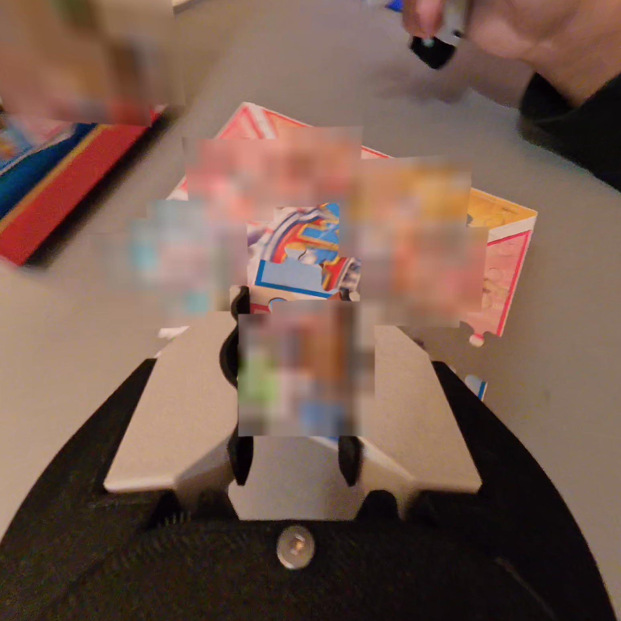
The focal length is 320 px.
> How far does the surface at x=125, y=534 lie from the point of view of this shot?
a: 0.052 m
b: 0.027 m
a
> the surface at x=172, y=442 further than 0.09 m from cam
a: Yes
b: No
b
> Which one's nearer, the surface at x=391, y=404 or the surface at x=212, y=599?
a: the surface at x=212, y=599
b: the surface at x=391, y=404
a
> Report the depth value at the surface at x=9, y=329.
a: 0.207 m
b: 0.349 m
a
